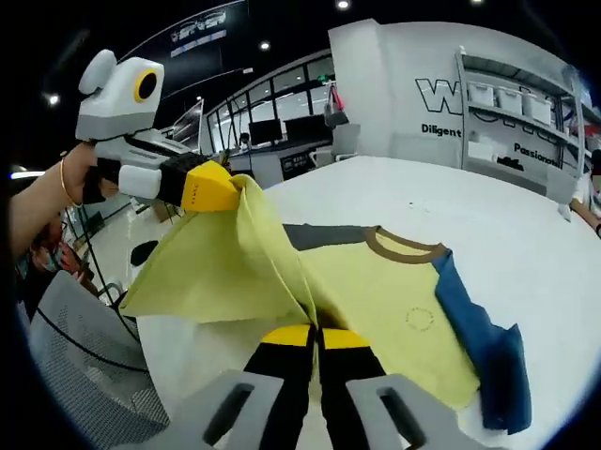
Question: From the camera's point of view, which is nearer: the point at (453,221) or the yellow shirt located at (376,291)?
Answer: The yellow shirt located at (376,291).

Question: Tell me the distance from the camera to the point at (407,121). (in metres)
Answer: 2.043 m.

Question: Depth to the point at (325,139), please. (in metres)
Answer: 2.483 m.

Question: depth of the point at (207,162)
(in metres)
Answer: 0.133 m.

